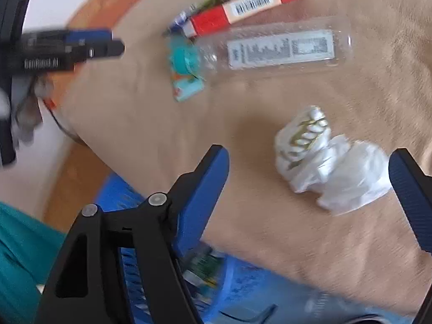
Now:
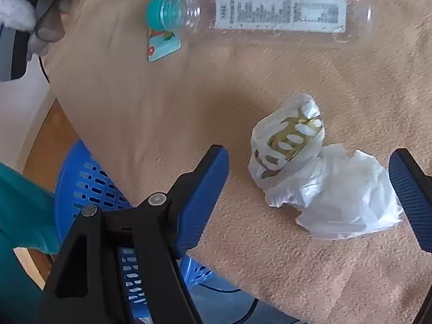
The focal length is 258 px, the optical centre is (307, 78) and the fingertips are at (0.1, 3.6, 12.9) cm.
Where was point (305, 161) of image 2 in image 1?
[318, 150]
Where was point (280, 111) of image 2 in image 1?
[294, 121]
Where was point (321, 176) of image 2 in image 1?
[331, 159]
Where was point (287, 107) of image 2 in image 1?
[299, 117]
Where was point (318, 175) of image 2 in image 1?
[329, 158]
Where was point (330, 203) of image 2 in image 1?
[341, 175]
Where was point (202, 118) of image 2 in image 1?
[232, 138]
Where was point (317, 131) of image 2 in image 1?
[324, 128]
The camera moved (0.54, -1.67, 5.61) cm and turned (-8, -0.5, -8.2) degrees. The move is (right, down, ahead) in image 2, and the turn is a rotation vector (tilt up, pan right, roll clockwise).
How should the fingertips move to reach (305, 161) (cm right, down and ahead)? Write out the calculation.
Match in image 1: (318, 150)
Lens distortion: small
Corrected for the turn = (318, 150) rotated by (8, 0.5, 8.2) degrees = (312, 113)
Disparity in y = 113 - 161 = -48 px
Pixels from centre = 113 - 78 = 35 px
Depth = (focal length × move down - pixels from centre × move ahead) / disparity = (258 × (-1.67) - 35 × 5.61) / (-48) = (-430.86 - 196.35) / (-48) = -627.21 / (-48) = 13.1 cm
Right of the camera = (x - centre x) × depth / focal length = (305 - 307) × 13.1 / 258 = -0.1 cm
Down from the camera = (y - centre y) × depth / focal length = (161 - 78) × 13.1 / 258 = 4.2 cm
Offset = (right, down, depth) - fingertips = (-0.1, 4.2, 13.1) - (0.1, 3.6, 12.9) = (-0.2, 0.6, 0.2) cm
Between the fingers? yes
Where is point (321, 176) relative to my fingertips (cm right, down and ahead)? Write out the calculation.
Match in image 1: (331, 159)
Lens distortion: small
Corrected for the turn = (331, 159) rotated by (8, 0.5, 8.2) degrees = (324, 124)
Disparity in y = 124 - 176 = -52 px
Pixels from centre = 124 - 78 = 46 px
Depth = (focal length × move down - pixels from centre × move ahead) / disparity = (258 × (-1.67) - 46 × 5.61) / (-52) = (-430.86 - 258.06) / (-52) = -688.92 / (-52) = 13.2 cm
Right of the camera ≈ 0.8 cm
Down from the camera ≈ 5.3 cm
Offset = (right, down, depth) - fingertips = (0.8, 5.3, 13.2) - (0.1, 3.6, 12.9) = (0.7, 1.7, 0.3) cm
Between the fingers? maybe
